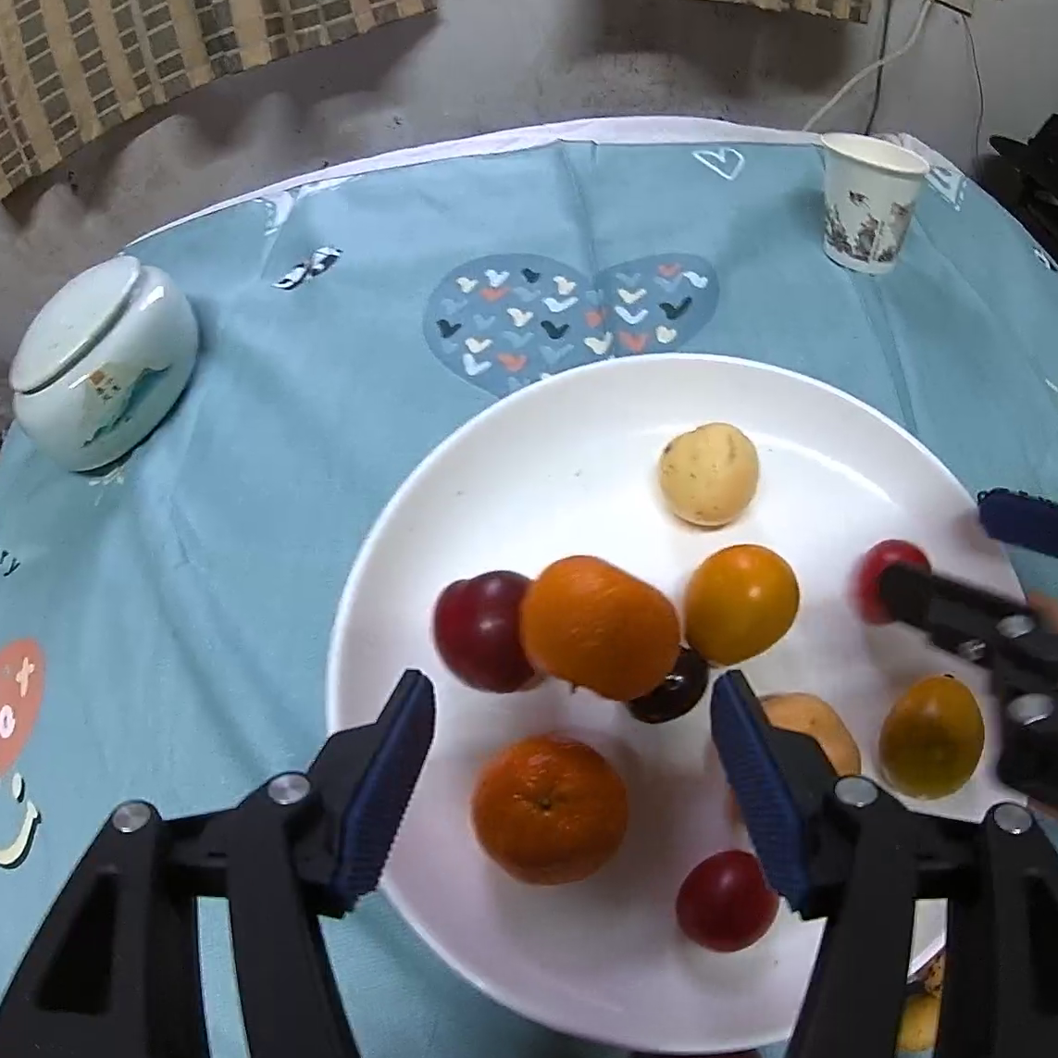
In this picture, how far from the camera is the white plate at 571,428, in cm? The depth is 22.7 centimeters.
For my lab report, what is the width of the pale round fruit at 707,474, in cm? 3.8 centimeters wide.
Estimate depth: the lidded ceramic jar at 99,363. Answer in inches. 8.4 inches, roughly.
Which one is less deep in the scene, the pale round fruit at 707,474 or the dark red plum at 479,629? The dark red plum, by the look of it.
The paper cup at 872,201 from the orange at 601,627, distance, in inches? I'd say 12.3 inches.
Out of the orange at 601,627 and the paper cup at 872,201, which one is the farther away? I'd go with the paper cup.
